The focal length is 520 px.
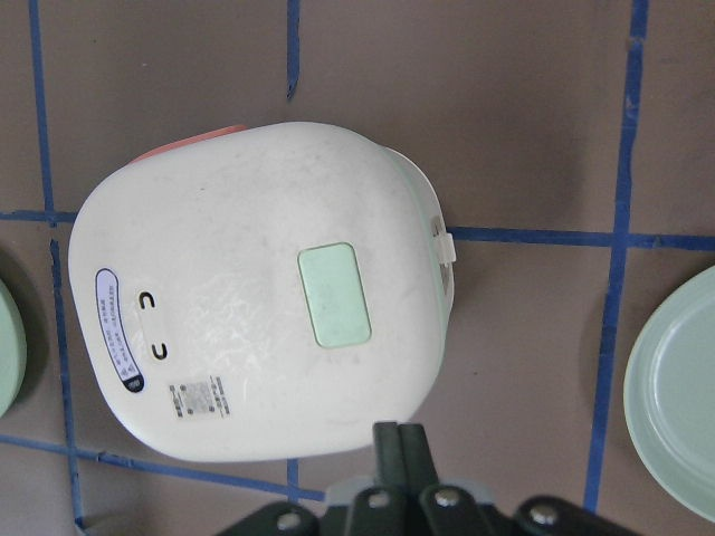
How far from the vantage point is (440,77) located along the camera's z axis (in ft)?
1.235

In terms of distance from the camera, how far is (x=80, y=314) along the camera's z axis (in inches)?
10.52

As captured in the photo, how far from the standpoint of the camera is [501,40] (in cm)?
36.2

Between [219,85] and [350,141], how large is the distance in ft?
0.782

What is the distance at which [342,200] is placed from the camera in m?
0.222

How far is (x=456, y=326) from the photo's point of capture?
1.328ft

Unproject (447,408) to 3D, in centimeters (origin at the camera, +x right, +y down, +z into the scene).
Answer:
(6.7, 11.6, 41.8)

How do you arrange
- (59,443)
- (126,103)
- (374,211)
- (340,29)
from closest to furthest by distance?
1. (374,211)
2. (340,29)
3. (126,103)
4. (59,443)

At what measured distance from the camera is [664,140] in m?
0.347

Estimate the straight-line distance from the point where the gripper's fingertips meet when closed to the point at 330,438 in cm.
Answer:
9.2

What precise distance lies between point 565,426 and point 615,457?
0.042 meters

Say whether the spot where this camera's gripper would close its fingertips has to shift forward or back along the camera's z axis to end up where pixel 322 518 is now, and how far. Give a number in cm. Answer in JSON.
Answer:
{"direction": "back", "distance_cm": 4.5}

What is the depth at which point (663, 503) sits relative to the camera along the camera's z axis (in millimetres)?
388

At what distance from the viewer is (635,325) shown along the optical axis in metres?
0.372

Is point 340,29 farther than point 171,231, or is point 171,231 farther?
point 340,29

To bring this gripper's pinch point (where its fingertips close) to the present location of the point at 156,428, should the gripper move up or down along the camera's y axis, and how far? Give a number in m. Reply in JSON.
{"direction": "down", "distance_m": 0.023}

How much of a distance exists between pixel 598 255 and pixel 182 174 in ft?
0.939

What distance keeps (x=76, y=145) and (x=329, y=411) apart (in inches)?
14.75

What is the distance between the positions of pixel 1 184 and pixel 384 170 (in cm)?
44.5

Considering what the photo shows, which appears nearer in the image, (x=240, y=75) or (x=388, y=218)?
(x=388, y=218)

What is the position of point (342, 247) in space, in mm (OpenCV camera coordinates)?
(-9, -7, 222)

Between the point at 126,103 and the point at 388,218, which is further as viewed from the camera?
the point at 126,103

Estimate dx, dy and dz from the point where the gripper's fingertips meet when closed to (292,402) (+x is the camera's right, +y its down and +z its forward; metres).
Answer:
(-0.044, 0.004, 0.080)

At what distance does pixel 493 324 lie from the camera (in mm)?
397

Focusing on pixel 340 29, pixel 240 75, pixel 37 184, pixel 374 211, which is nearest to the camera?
pixel 374 211

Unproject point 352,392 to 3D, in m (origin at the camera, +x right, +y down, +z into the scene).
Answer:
(-0.005, 0.058, 0.233)

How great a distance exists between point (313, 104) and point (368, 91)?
1.76 inches
